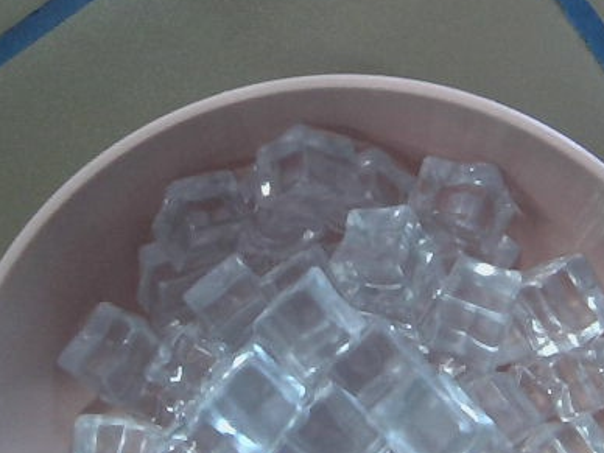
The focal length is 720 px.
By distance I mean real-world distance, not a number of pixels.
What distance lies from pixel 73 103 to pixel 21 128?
23 millimetres

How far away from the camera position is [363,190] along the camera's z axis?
215mm

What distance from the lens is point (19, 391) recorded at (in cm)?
20.8

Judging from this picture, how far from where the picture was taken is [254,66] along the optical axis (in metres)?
0.28

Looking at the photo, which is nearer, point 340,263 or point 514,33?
point 340,263

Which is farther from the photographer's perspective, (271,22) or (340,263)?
(271,22)

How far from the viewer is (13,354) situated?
7.89 inches

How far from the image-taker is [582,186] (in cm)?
17.9

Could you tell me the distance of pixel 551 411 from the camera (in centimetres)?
22.0

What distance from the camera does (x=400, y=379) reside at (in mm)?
212

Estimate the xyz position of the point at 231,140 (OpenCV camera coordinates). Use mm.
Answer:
(-20, -24, 199)

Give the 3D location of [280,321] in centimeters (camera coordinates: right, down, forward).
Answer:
(-0.6, 2.8, 21.2)

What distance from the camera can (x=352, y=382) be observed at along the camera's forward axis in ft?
0.70

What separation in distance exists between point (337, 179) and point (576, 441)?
4.24 inches

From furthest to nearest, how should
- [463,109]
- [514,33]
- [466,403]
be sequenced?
[514,33]
[466,403]
[463,109]

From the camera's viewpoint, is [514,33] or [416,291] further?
[514,33]

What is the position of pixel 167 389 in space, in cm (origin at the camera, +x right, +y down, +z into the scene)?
(-4.2, 5.1, 23.0)

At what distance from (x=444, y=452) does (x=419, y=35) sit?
0.15 meters

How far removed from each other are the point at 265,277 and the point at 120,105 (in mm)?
104

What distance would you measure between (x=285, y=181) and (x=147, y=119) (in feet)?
0.29

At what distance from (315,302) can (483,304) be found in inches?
1.97

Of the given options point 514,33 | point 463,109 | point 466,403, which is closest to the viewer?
point 463,109

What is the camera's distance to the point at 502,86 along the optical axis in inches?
10.58
